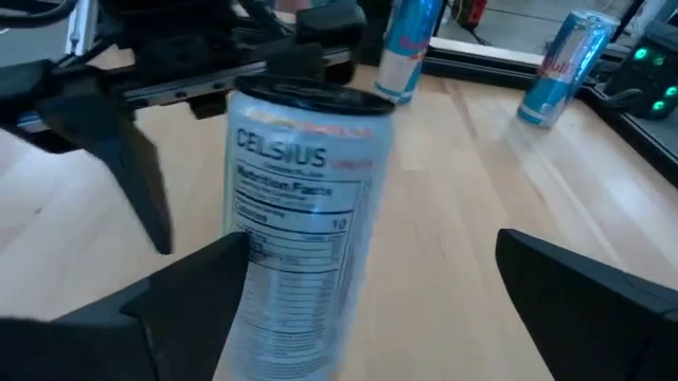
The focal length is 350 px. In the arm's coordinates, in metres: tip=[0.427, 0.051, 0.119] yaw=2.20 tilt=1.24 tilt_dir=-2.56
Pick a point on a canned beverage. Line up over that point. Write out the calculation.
Canned beverage: at (589, 26)
Where the gripper would land: (360, 282)
Error right in the image ≈ 0.266 m
Error up in the image ≈ 0.336 m
Image right, in the arm's axes = (cos(yaw), sin(yaw)) = (cos(2.20), sin(2.20)) = (-0.589, 0.808)
Image up, in the arm's axes = (-sin(yaw), cos(yaw)) = (-0.808, -0.589)
Move = error right * image right + error up * image up = 0.266 * (-0.589, 0.808) + 0.336 * (-0.808, -0.589) = (-0.428, 0.017) m
Goal = tip + move = (0.427, 0.051) + (-0.428, 0.017) = (-0.001, 0.068) m
Distance to move = sqrt((-0.428)^2 + 0.017^2) = 0.428 m
Lined up to begin with (within 0.02 m)? 0.428 >= 0.02, so no
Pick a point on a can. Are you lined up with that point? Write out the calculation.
Can: at (413, 20)
Where the gripper would land: (360, 282)
Error right in the image ≈ 0.071 m
Error up in the image ≈ 0.334 m
Image right, in the arm's axes = (cos(yaw), sin(yaw)) = (cos(2.20), sin(2.20)) = (-0.589, 0.808)
Image up, in the arm's axes = (-sin(yaw), cos(yaw)) = (-0.808, -0.589)
Move = error right * image right + error up * image up = 0.071 * (-0.589, 0.808) + 0.334 * (-0.808, -0.589) = (-0.312, -0.139) m
Goal = tip + move = (0.427, 0.051) + (-0.312, -0.139) = (0.115, -0.088) m
Distance to move = sqrt((-0.312)^2 + (-0.139)^2) = 0.342 m
Lined up (within 0.02 m)? 0.342 >= 0.02, so no
